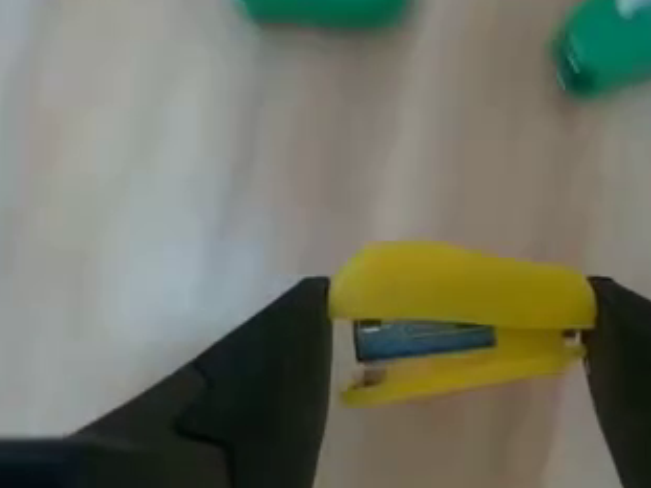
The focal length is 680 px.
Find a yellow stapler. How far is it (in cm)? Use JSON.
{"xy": [459, 319], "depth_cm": 9.9}
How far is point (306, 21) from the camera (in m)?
0.149
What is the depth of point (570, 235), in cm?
14.4
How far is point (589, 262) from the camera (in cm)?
14.3
